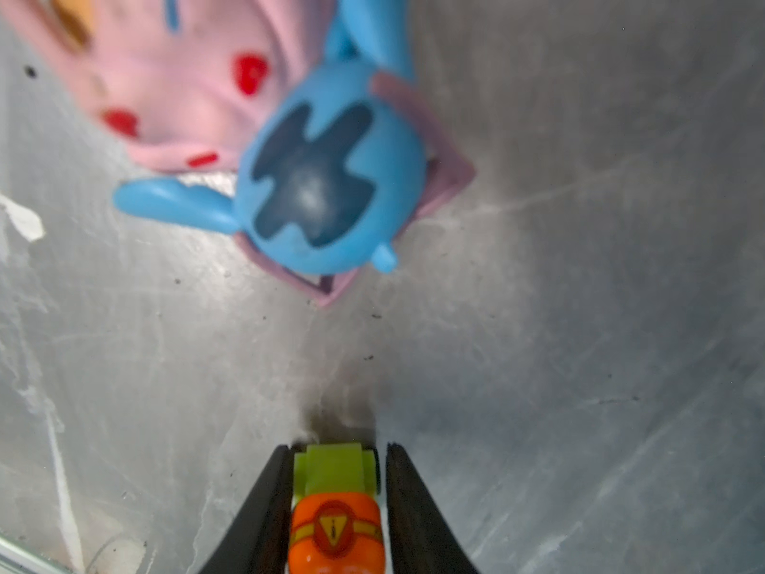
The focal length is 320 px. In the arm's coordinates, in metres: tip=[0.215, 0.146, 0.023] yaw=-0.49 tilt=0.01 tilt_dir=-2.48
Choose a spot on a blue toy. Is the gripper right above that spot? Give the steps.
Blue toy: pixel (338, 174)
Where the gripper would land: (335, 461)
Gap right in the picture: about 0.001 m
Gap up in the picture: about 0.082 m
Picture right, in the arm's axes = (cos(yaw), sin(yaw)) = (cos(-0.49), sin(-0.49)) = (0.882, -0.471)
Picture up, in the arm's axes = (-sin(yaw), cos(yaw)) = (0.471, 0.882)
Move = gap right * picture right + gap up * picture up = 0.001 * (0.882, -0.471) + 0.082 * (0.471, 0.882) = (0.040, 0.072) m
Goal = tip + move = (0.215, 0.146) + (0.040, 0.072) = (0.255, 0.218) m
Length of the move = sqrt(0.040^2 + 0.072^2) = 0.082 m
Lined up (within 0.02 m)? 0.082 >= 0.02, so no
